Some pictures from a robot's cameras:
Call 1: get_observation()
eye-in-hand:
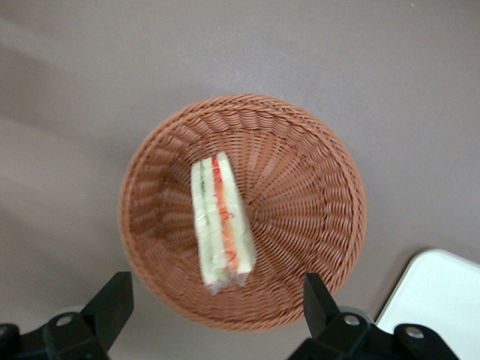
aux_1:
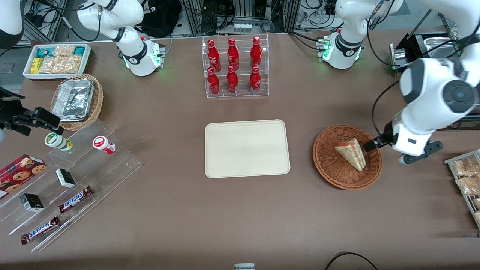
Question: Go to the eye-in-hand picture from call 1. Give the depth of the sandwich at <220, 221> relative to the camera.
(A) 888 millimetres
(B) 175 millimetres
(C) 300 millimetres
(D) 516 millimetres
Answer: C

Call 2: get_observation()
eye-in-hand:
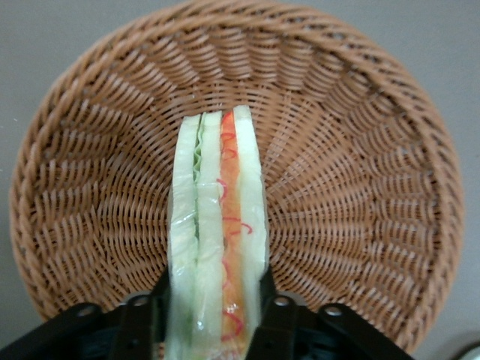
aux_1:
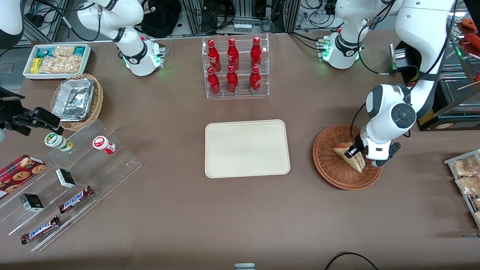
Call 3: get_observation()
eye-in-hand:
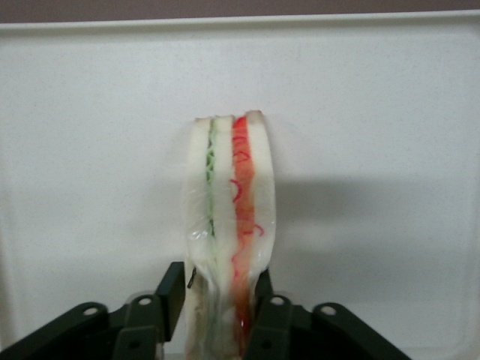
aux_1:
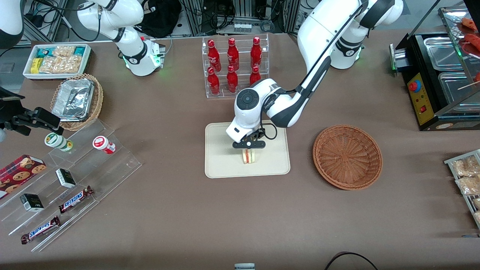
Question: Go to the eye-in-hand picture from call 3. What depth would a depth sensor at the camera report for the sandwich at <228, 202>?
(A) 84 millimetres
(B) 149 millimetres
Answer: B

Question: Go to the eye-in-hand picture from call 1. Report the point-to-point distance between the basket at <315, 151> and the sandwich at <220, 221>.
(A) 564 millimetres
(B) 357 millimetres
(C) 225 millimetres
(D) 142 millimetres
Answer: D

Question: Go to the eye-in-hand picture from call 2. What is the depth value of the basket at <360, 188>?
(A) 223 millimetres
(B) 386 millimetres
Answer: A

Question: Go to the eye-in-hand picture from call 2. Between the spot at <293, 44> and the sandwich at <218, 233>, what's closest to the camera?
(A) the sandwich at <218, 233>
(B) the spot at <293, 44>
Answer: A

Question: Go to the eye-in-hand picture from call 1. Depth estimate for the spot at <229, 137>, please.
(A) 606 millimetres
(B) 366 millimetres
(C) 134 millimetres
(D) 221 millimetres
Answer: B

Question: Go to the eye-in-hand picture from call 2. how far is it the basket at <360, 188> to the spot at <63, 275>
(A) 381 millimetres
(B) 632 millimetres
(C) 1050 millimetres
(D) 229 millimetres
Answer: D

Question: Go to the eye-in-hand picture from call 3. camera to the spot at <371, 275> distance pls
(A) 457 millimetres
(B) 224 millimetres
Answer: B

